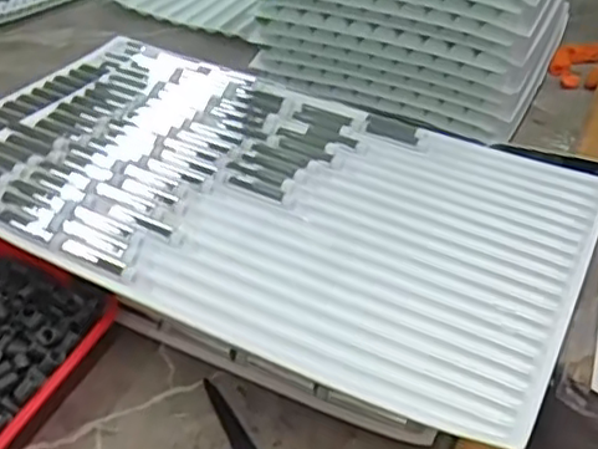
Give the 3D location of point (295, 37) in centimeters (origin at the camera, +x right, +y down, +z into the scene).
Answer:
(-0.4, -21.8, 85.2)

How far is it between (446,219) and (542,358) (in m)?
0.15

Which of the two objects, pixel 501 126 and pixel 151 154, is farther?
pixel 501 126

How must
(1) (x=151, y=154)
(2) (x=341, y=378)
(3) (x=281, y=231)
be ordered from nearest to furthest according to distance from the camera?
1. (2) (x=341, y=378)
2. (3) (x=281, y=231)
3. (1) (x=151, y=154)

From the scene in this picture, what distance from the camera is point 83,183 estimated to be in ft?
1.94

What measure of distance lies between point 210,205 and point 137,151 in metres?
0.10

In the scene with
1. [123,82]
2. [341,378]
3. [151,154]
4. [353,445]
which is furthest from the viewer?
[123,82]

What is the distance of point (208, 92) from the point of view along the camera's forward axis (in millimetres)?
726

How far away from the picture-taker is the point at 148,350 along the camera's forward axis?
570 millimetres

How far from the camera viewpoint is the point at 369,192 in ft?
2.03

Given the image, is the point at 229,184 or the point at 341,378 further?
the point at 229,184

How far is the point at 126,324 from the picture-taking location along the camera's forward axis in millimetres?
575

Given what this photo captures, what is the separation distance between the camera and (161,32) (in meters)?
1.04

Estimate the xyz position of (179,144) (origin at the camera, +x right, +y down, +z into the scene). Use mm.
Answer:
(-104, -70, 648)

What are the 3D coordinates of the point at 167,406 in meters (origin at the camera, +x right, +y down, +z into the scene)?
(-0.091, 0.124, 0.531)

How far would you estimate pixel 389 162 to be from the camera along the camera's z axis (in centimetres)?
65.7

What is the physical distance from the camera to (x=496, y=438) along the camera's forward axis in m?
0.41

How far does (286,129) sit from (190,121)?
0.290 feet

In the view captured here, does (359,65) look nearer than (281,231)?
No

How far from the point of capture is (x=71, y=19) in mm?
1040

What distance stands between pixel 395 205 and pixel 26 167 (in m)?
0.30

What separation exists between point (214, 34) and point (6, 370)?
2.078 feet

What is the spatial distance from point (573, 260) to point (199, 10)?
655mm
